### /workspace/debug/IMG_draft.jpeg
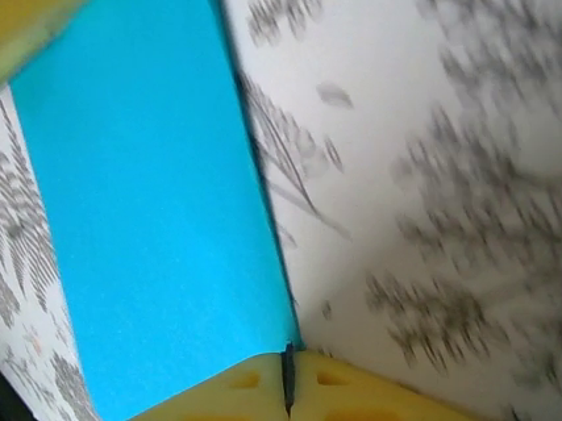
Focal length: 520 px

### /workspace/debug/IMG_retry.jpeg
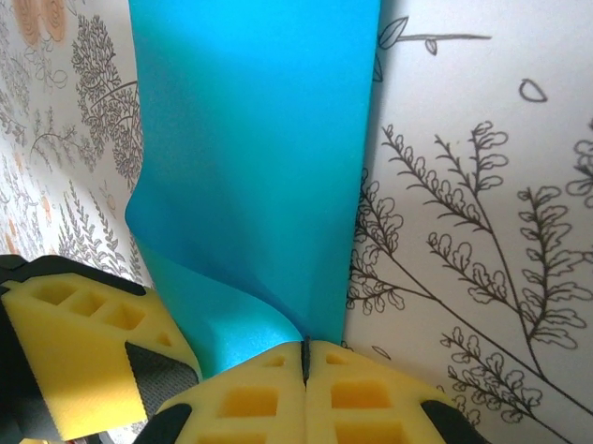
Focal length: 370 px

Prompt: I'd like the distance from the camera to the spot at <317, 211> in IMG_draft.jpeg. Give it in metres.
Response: 0.076

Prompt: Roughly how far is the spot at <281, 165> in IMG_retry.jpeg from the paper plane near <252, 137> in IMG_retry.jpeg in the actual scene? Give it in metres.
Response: 0.012

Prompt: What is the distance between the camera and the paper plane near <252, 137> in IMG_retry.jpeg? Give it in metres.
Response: 0.092

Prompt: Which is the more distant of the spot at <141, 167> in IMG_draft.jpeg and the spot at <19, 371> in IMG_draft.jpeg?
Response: spot at <19, 371> in IMG_draft.jpeg

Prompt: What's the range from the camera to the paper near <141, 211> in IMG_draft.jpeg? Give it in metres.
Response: 0.113

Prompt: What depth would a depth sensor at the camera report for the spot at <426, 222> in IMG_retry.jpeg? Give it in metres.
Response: 0.069

